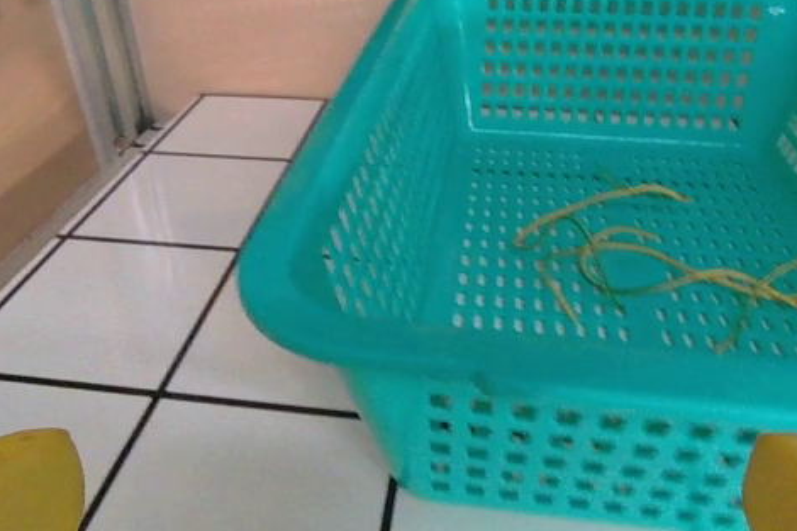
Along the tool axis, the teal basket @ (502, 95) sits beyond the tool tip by 36 centimeters.
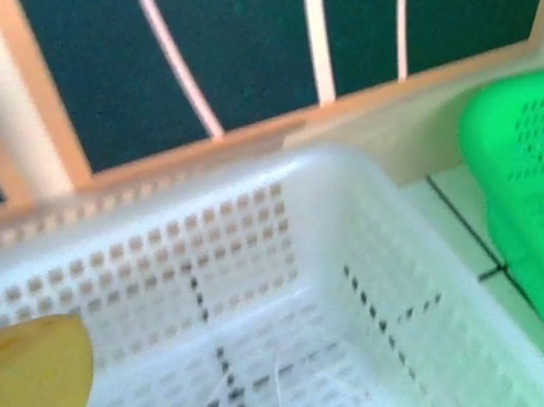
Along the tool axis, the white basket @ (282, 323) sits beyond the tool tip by 20 centimeters.
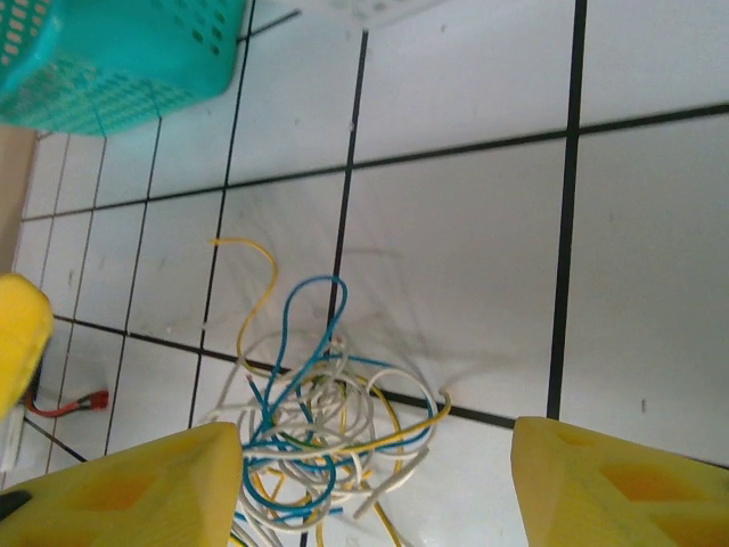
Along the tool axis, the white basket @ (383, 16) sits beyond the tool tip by 16 centimeters.
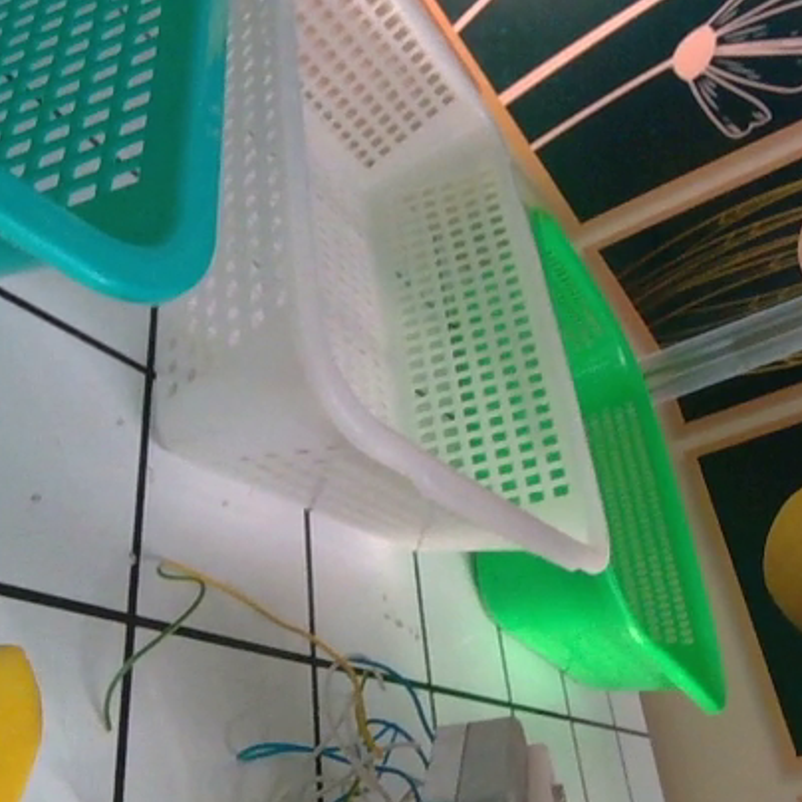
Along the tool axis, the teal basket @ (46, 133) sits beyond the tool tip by 17 centimeters.
